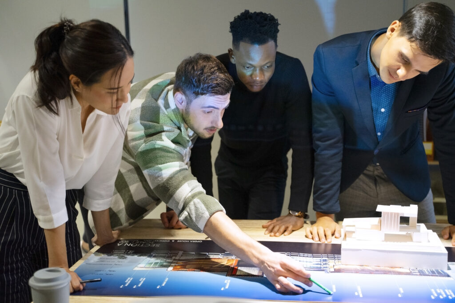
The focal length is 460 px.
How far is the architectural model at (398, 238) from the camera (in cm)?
133.7
